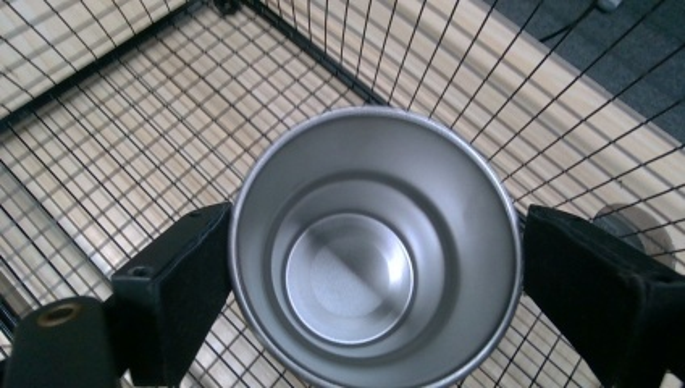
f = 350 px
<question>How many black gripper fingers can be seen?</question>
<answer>Two black gripper fingers can be seen.</answer>
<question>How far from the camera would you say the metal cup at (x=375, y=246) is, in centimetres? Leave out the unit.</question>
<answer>10.9</answer>
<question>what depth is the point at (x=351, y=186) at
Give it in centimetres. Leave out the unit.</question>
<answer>10.3</answer>
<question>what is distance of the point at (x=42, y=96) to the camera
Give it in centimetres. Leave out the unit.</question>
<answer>18.9</answer>
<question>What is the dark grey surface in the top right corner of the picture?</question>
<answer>A carpeted floor</answer>
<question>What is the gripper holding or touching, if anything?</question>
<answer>It is holding a silver metal cup between its fingers.</answer>
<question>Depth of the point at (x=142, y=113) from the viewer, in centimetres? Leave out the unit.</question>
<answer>19.9</answer>
